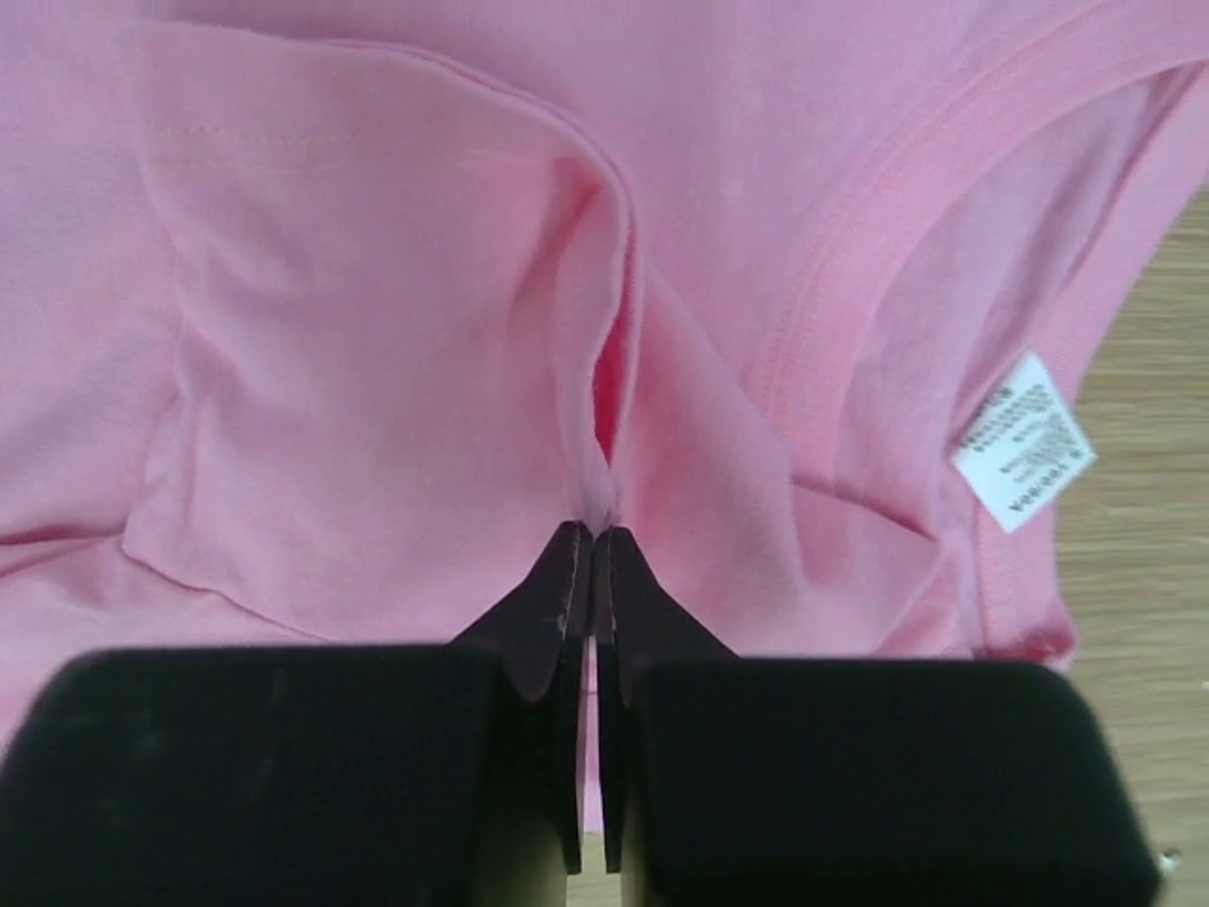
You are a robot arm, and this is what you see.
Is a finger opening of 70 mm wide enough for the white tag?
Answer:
yes
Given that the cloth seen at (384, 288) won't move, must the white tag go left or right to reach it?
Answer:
left
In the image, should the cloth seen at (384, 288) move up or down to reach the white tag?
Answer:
down
